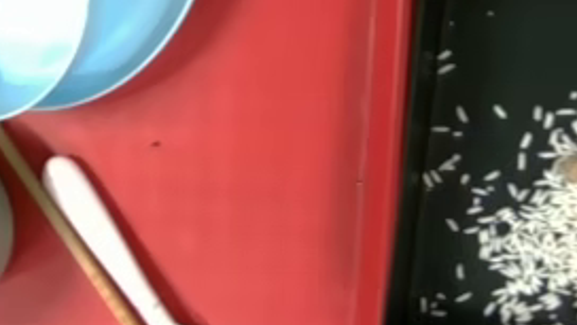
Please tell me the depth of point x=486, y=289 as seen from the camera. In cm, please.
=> It's 31cm away.
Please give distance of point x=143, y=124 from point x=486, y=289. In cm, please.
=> Roughly 17cm in a straight line.
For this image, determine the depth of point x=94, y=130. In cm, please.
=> That's 33cm.
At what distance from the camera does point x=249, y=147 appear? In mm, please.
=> I'd estimate 319mm.
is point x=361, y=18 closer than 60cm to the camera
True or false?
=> true
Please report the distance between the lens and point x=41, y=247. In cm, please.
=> It's roughly 35cm from the lens.
